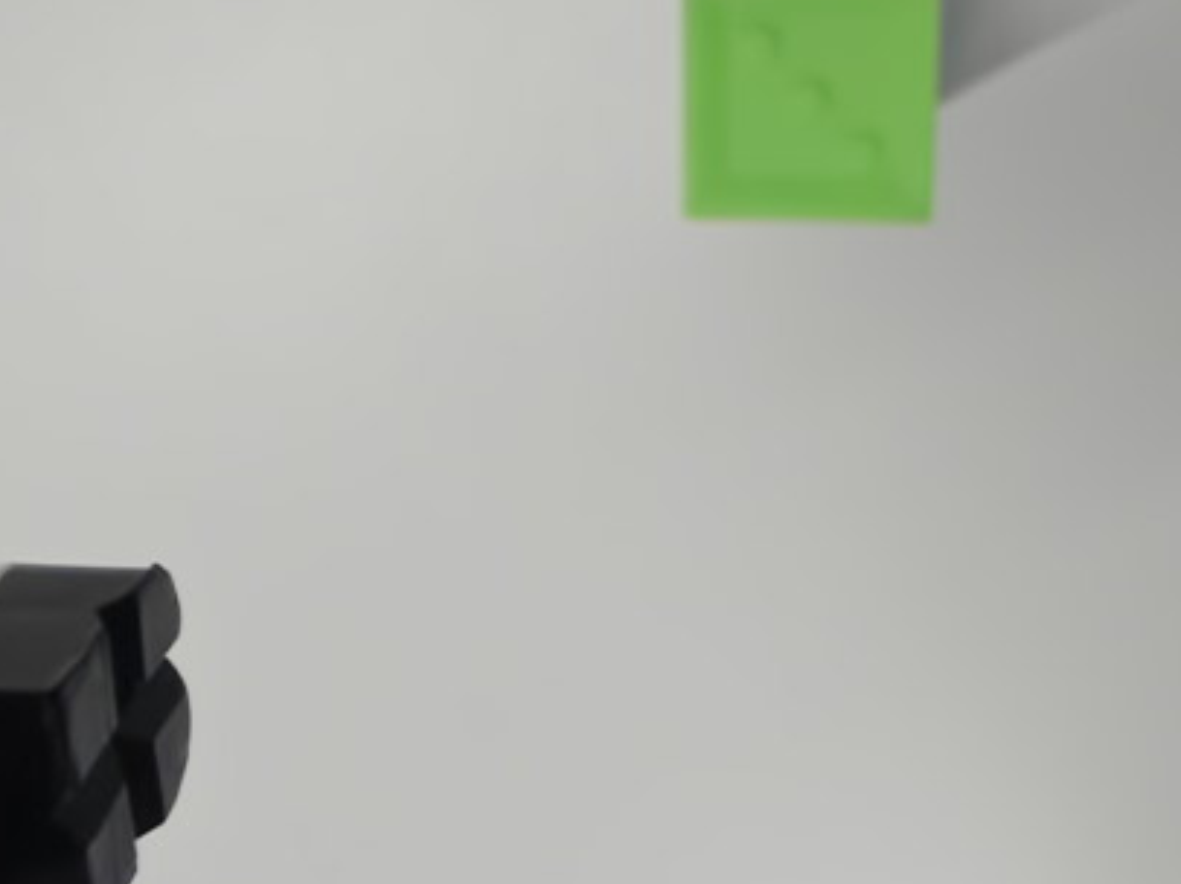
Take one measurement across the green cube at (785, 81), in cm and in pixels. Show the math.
True span ≈ 5.2 cm
Opposite edges: (687, 81), (938, 81)
Apparent span = 938 - 687 = 251 px
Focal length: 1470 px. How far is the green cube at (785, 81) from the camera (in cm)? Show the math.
Depth = focal length × true span / apparent span = 1470 × 5.2 / 251 = 30.5 cm
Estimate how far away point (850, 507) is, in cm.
45.2
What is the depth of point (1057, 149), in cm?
41.9
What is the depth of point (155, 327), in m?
0.436
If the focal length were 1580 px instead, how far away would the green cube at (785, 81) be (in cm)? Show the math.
Depth = focal length × true span / apparent span = 1580 × 5.2 / 251 = 32.7 cm
